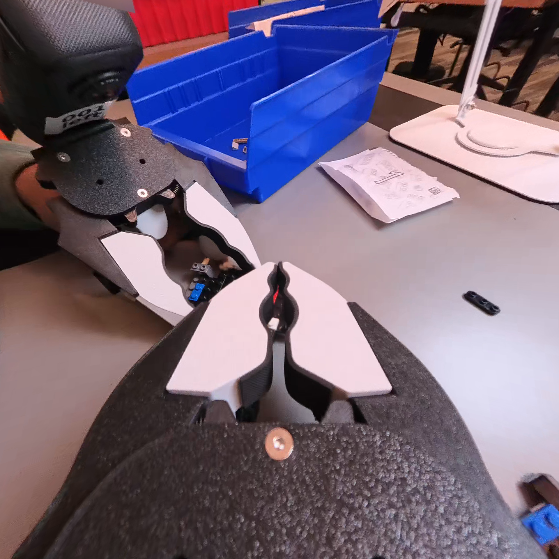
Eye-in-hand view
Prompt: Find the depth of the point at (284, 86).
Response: It's about 44.0 cm away.

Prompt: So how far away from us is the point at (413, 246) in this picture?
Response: Estimated at 22.2 cm.

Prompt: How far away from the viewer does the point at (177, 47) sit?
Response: I'd say 54.7 cm.

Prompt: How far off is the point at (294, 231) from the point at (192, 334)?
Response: Somewhere around 18.5 cm.

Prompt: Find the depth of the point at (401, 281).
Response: Around 20.1 cm.

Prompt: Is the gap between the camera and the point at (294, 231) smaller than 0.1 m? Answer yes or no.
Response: No.

